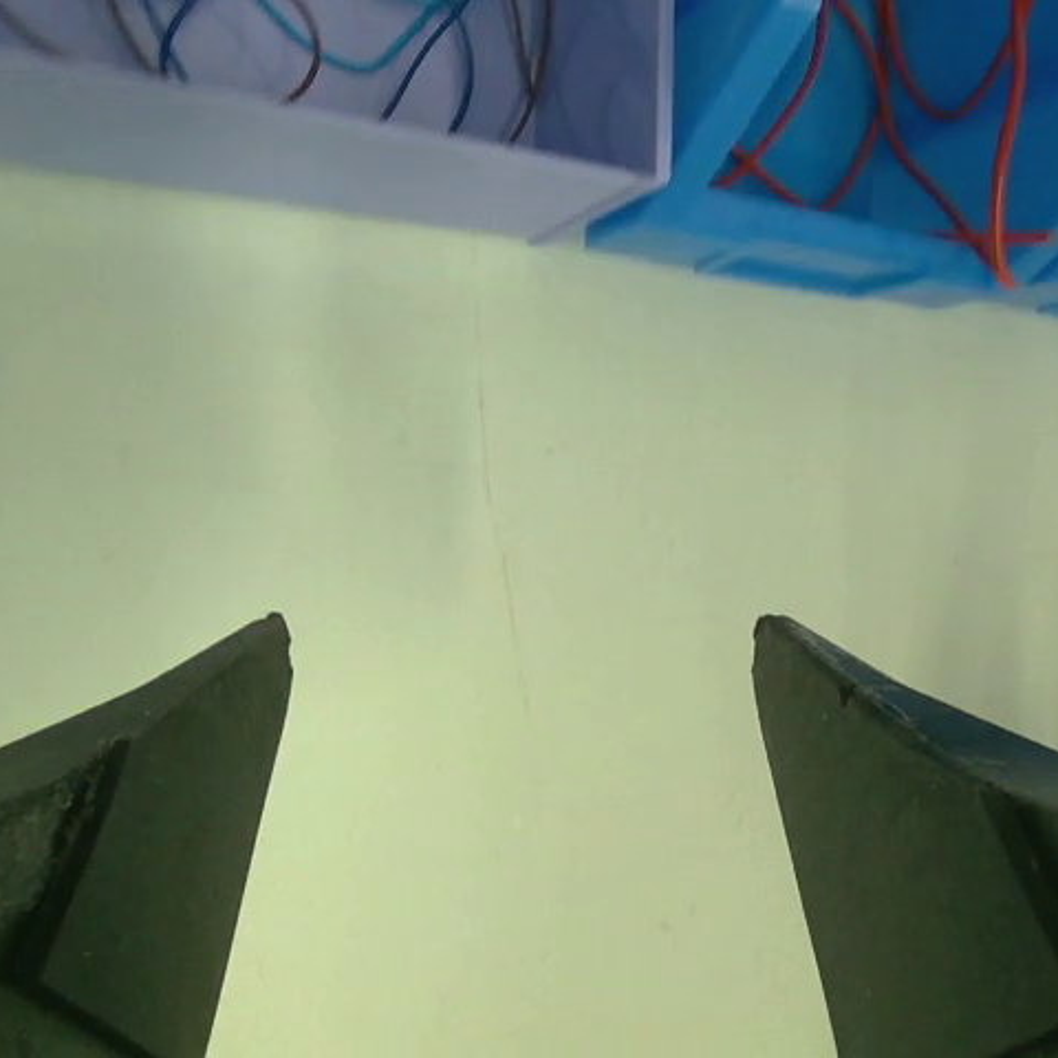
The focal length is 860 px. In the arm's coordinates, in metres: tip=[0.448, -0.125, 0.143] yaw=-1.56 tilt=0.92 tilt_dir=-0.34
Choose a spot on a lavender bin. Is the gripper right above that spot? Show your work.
Lavender bin: at (256, 146)
Going straight down, the gripper lands at: (359, 569)
Gap right in the image ≈ -0.033 m
Gap up in the image ≈ 0.106 m
Image right, in the arm's axes = (cos(yaw), sin(yaw)) = (cos(-1.56), sin(-1.56)) = (0.011, -1.000)
Image up, in the arm's axes = (-sin(yaw), cos(yaw)) = (1.000, 0.011)
Move = gap right × image right + gap up × image up = -0.033 × (0.011, -1.000) + 0.106 × (1.000, 0.011) = (0.106, 0.034) m
Goal = tip + move = (0.448, -0.125) + (0.106, 0.034) = (0.554, -0.091) m
Length of the move = √(0.106² + 0.034²) = 0.111 m
Lined up (within 0.02 m)? 0.111 ≥ 0.02, so no
